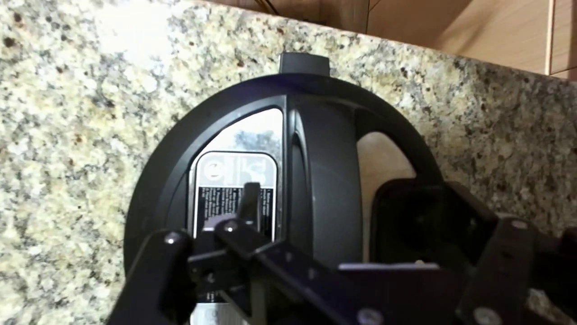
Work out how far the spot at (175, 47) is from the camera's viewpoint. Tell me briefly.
Roughly 23.7 centimetres from the viewpoint.
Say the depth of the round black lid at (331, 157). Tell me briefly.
That's 16.7 centimetres.
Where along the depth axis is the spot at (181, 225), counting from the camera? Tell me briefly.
The spot at (181, 225) sits about 19.2 centimetres away.
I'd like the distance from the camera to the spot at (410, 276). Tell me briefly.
I'd estimate 9.3 centimetres.
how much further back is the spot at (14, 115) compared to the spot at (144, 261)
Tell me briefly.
11.5 centimetres more distance.
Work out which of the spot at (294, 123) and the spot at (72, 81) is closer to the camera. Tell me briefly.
The spot at (294, 123) is the nearer one.
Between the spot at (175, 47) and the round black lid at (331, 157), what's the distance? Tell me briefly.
Around 14.8 centimetres.
